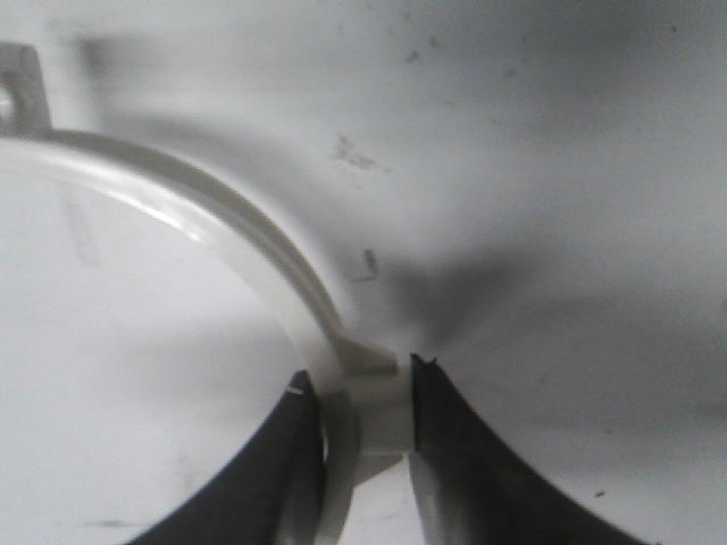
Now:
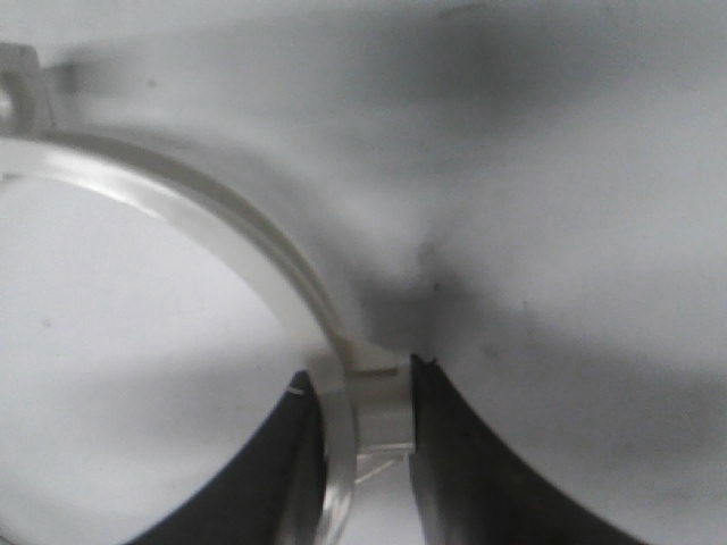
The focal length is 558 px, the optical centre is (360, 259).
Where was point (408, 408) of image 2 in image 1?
moved
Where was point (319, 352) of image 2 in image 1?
moved
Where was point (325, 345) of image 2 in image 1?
moved
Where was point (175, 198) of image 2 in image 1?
moved
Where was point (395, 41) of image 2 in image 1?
out of view
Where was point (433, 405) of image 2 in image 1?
on the gripper
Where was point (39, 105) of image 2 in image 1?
moved
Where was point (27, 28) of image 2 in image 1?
out of view
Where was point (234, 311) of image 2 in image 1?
out of view
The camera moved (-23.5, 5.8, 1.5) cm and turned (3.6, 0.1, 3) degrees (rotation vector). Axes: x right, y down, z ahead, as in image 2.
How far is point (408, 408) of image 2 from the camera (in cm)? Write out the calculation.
Match in image 1: it moved, so can't triangulate
Estimated depth ~ 11.2 cm
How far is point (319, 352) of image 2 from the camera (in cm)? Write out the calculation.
Match in image 1: it moved, so can't triangulate
Estimated depth ~ 11.3 cm
